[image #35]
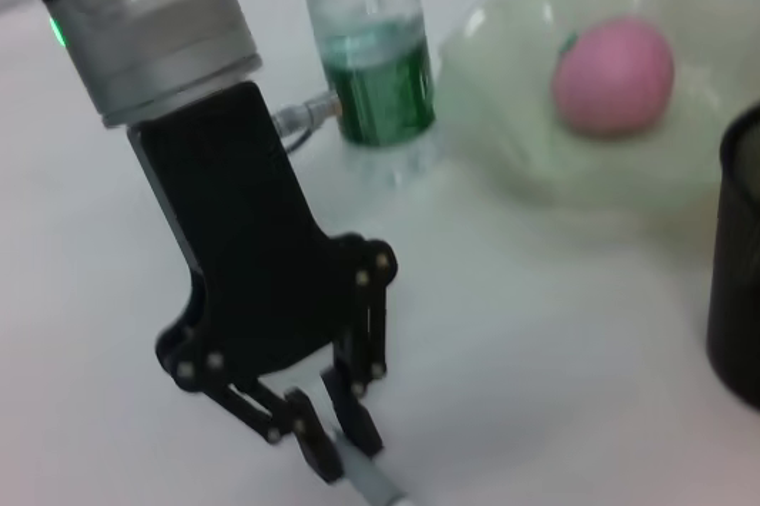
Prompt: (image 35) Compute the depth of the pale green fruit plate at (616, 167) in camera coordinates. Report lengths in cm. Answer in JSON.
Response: {"value_cm": 47.4}

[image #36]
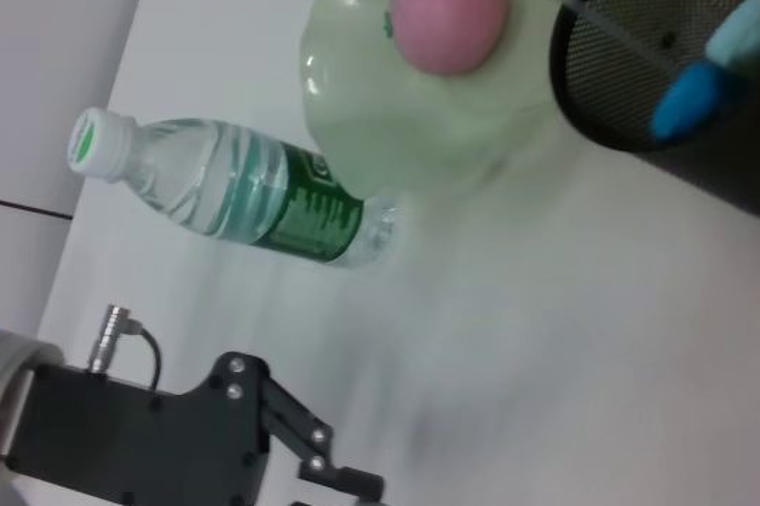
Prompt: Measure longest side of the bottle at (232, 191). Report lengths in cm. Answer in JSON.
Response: {"value_cm": 17.7}

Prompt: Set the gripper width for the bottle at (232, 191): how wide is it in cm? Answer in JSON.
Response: {"value_cm": 5.8}

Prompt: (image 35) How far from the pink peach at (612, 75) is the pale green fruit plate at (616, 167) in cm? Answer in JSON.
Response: {"value_cm": 5.1}

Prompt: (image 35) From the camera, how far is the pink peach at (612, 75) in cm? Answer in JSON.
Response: {"value_cm": 46.3}

